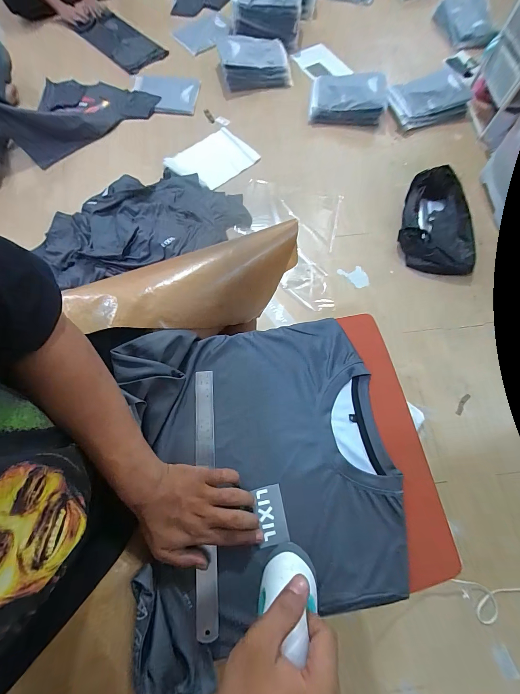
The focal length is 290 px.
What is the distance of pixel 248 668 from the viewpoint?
0.22 metres

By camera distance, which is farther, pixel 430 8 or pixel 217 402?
pixel 430 8

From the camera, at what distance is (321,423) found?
1.405 ft

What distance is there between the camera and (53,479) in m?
0.27

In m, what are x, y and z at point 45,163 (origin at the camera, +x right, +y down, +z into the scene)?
(-0.995, -0.852, 1.347)

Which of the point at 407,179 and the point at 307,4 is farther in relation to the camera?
the point at 307,4

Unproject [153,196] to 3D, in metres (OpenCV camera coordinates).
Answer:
(-0.426, -0.601, 1.156)

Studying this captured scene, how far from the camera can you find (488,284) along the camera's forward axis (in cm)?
104.8

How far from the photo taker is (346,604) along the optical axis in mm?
360

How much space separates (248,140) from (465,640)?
1.90 metres

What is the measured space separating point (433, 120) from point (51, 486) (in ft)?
6.12

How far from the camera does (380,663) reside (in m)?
0.73

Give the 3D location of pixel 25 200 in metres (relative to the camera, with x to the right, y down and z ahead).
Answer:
(-1.129, -0.706, 1.395)

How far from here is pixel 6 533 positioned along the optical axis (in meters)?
0.23

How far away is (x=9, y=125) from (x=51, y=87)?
485mm

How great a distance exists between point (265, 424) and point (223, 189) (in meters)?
1.14

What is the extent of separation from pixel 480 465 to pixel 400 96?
5.012ft

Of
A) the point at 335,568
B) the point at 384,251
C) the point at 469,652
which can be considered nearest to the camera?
the point at 335,568

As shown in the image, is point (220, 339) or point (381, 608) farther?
point (381, 608)

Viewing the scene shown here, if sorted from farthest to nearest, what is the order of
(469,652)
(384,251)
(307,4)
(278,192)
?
1. (307,4)
2. (278,192)
3. (384,251)
4. (469,652)

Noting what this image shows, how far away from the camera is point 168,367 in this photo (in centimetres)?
41.5

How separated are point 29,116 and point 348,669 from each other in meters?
2.20

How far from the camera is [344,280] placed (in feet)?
3.60
